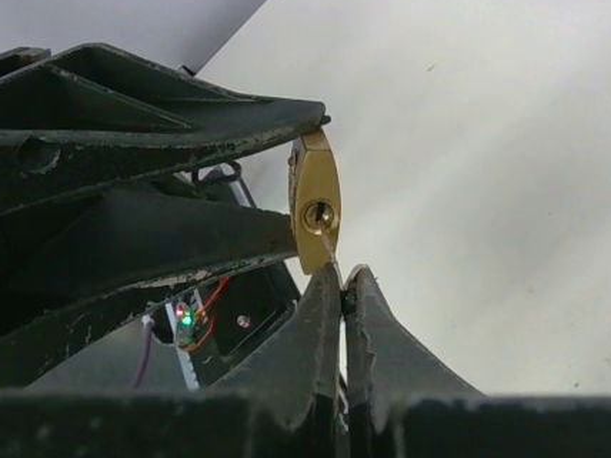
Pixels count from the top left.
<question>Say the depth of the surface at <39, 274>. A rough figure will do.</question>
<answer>The distance from the camera to the surface at <39, 274> is 17 cm.</answer>
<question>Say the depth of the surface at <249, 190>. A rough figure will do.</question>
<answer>The distance from the camera to the surface at <249, 190> is 61 cm.</answer>
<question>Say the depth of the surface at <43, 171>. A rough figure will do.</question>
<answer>The distance from the camera to the surface at <43, 171> is 15 cm.</answer>
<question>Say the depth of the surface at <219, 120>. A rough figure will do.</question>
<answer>The distance from the camera to the surface at <219, 120> is 18 cm.</answer>
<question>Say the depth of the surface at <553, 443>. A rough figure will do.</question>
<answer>The distance from the camera to the surface at <553, 443> is 3 cm.</answer>
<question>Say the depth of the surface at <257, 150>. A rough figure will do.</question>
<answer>The distance from the camera to the surface at <257, 150> is 18 cm.</answer>
